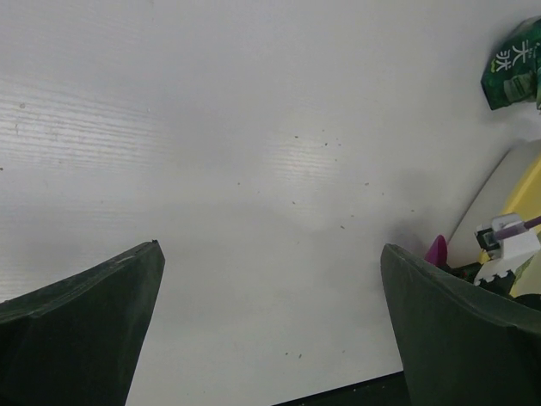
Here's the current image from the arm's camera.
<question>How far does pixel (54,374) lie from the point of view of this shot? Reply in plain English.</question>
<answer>Close to 3.2 inches.</answer>
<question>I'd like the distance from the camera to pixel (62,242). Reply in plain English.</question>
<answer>I'd say 12.6 inches.</answer>
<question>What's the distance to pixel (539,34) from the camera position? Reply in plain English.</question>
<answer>The depth is 21.6 inches.</answer>
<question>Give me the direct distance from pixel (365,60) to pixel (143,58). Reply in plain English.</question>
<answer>Approximately 10.8 inches.</answer>
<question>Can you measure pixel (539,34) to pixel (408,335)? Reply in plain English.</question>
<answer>They're about 25.2 inches apart.</answer>
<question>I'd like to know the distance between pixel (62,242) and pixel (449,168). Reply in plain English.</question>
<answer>About 21.0 inches, straight-line.</answer>
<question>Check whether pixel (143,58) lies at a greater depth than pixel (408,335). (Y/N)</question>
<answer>Y.</answer>
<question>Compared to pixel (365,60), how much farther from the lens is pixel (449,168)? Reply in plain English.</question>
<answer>About 4.0 inches.</answer>
